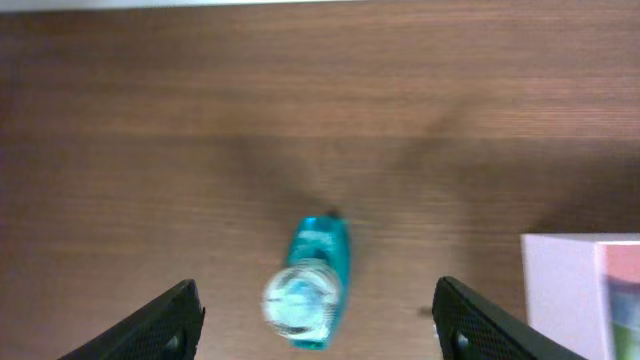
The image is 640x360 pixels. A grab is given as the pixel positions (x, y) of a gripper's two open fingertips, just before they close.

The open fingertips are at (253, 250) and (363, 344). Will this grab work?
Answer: Yes

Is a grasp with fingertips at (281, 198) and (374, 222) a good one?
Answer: No

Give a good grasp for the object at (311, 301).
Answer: [[265, 260], [361, 284]]

